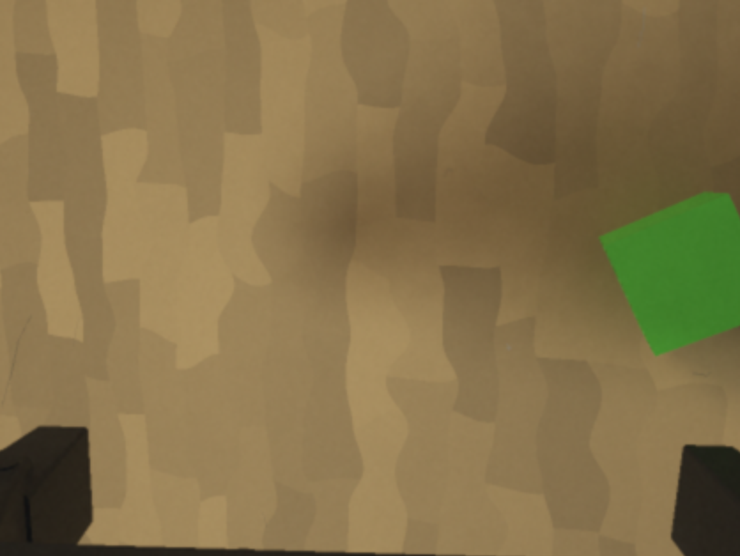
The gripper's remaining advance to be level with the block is 4.1 cm.
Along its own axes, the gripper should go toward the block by 7.1 cm to the right and 3.1 cm up.
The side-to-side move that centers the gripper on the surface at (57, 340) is 11.0 cm to the left.
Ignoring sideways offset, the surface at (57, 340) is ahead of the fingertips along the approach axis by 11.7 cm.
